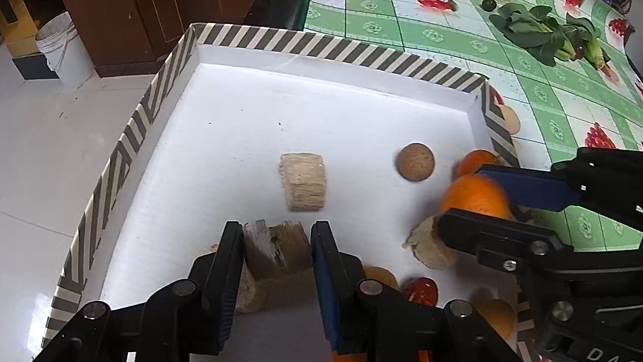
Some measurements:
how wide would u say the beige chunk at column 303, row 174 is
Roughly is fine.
2 centimetres
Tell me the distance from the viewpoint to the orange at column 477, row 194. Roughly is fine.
11 centimetres
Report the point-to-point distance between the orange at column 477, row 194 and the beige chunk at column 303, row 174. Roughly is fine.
8 centimetres
